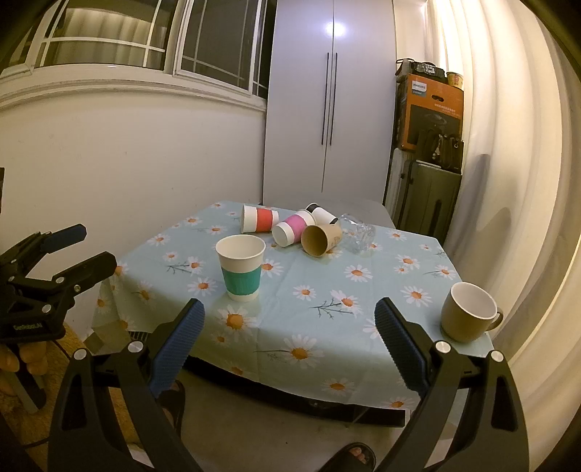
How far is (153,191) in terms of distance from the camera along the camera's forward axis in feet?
2.658

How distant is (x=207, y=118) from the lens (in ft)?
3.343

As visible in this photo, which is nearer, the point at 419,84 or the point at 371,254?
the point at 371,254

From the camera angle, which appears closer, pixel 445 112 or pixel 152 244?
pixel 152 244

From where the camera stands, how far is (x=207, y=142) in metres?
1.082

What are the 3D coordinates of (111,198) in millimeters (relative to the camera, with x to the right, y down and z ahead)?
(-632, -155, 601)

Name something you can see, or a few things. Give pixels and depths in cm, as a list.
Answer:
- daisy-print table [319, 290]: 38.6 cm

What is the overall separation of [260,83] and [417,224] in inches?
61.24

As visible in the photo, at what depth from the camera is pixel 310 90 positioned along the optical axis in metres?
1.428

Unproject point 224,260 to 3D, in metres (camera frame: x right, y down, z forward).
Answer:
(-0.089, 0.027, 0.306)

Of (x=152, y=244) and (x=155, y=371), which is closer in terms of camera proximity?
(x=155, y=371)

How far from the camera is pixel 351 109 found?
141.1cm

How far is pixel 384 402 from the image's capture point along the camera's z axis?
11.11 inches

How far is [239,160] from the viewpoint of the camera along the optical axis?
1467 millimetres

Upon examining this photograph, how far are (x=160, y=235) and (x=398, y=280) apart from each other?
0.597m

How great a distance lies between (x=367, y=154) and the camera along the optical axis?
1522 millimetres

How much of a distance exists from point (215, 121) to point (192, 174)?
35.5 cm

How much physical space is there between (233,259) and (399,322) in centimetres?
24.7
